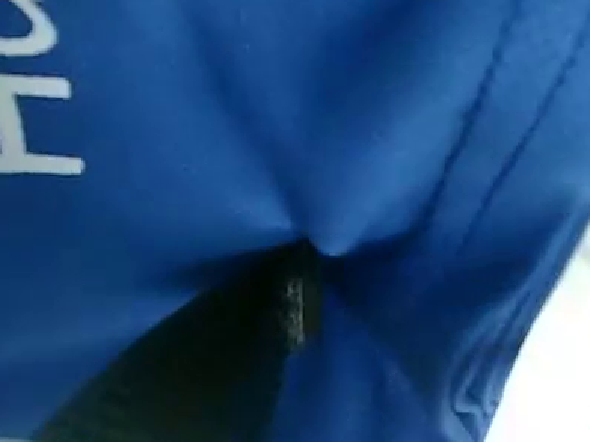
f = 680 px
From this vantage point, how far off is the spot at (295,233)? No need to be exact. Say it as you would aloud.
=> five inches
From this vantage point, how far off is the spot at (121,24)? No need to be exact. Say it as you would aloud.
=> four inches
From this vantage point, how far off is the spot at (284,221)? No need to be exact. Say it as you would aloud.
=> five inches
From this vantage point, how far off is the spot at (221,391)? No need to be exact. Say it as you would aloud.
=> four inches
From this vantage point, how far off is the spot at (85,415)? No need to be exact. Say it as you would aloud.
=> four inches
